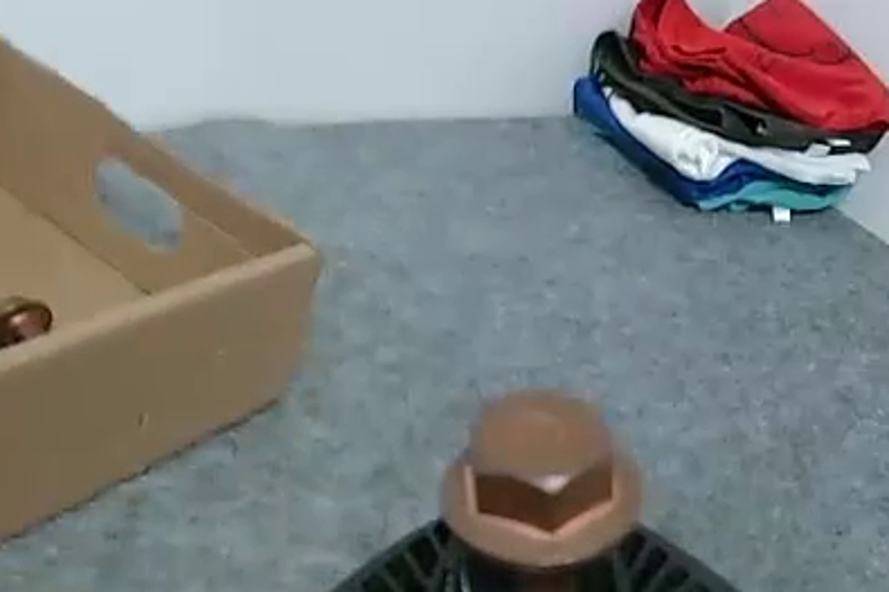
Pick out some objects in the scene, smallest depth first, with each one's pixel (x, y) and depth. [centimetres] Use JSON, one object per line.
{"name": "white folded cloth", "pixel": [696, 154], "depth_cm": 64.6}
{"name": "blue folded cloth", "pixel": [741, 183], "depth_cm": 66.9}
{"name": "black folded cloth", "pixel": [613, 61], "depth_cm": 68.8}

